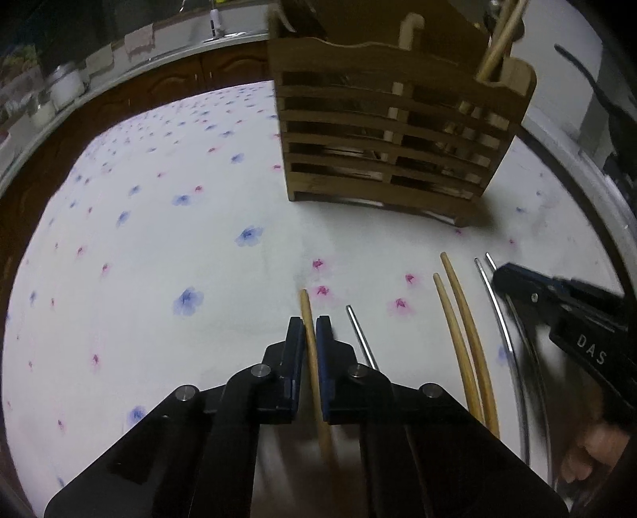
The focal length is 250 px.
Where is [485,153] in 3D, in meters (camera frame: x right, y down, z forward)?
(0.110, -0.067, 0.111)

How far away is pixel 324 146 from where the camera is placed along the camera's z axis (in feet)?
0.463

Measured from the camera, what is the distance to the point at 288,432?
0.321 feet

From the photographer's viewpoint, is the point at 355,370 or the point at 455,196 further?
the point at 455,196

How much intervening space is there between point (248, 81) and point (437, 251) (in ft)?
3.734

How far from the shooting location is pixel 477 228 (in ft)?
0.542

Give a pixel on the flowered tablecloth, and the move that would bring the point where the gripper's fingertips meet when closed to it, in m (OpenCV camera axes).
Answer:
(159,239), offset (-0.110, -0.052, 0.030)

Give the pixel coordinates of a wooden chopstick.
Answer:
(312, 350)

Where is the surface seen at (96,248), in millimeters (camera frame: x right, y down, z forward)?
(-185, -11, 157)

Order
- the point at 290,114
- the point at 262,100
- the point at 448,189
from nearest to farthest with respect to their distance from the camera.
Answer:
the point at 290,114 → the point at 448,189 → the point at 262,100

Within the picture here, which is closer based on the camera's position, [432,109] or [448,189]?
[432,109]

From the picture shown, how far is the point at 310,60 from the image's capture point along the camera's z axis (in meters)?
0.091

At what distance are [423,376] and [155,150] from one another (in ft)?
1.110

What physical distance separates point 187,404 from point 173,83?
123.5 cm

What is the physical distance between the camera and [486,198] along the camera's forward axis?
0.607 feet

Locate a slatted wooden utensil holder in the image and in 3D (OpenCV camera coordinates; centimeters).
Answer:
[390,131], at (4.7, -7.4, 11.9)

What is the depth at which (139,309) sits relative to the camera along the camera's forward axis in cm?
13.0

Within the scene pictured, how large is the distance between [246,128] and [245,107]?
0.071 meters

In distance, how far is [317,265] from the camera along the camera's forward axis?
14.8 cm

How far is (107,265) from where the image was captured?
14.8 cm
